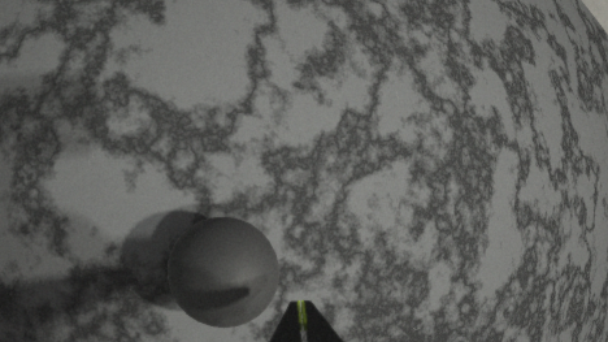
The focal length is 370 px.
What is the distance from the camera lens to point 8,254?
0.16m

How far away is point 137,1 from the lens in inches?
8.00

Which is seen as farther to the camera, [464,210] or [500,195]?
[500,195]

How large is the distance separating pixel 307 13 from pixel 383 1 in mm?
75

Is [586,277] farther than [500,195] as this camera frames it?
Yes

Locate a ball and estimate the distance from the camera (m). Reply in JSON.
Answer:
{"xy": [222, 272], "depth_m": 0.152}

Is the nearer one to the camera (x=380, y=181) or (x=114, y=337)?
(x=114, y=337)

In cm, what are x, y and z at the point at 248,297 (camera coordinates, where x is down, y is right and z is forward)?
(5.6, -2.4, 15.6)

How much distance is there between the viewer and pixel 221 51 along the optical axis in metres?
0.22

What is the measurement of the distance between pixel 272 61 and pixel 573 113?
0.40m

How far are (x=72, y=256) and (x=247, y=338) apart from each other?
11.4cm

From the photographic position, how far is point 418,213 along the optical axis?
26.4 cm

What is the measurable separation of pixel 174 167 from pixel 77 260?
79 millimetres

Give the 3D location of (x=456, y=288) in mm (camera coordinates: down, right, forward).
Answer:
(93, 125, 273)

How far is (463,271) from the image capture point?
27.7 centimetres

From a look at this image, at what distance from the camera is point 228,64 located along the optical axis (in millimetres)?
222

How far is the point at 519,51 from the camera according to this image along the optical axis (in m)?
0.35

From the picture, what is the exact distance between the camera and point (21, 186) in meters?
0.17
